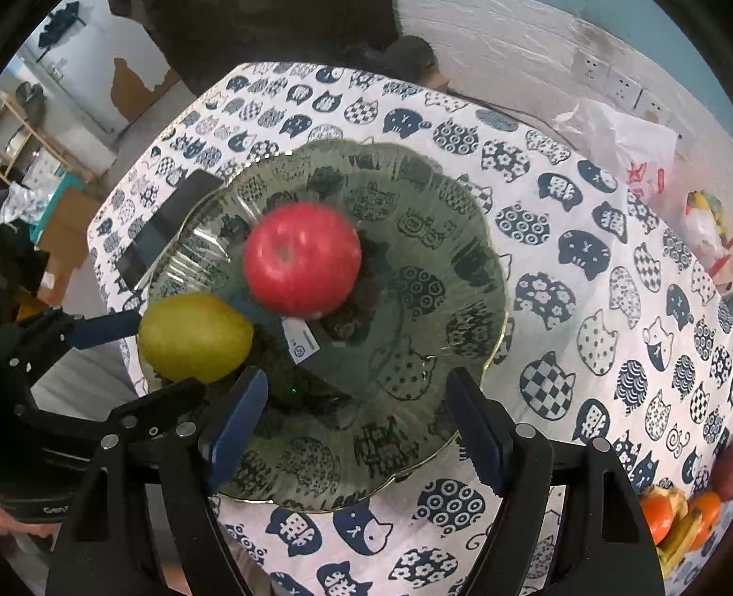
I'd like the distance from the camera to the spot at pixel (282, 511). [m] 0.146
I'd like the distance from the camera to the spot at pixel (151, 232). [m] 0.258
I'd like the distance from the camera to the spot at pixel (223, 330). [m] 0.157
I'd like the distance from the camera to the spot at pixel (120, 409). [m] 0.082
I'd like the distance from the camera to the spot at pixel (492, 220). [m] 0.190
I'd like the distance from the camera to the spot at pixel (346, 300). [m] 0.203
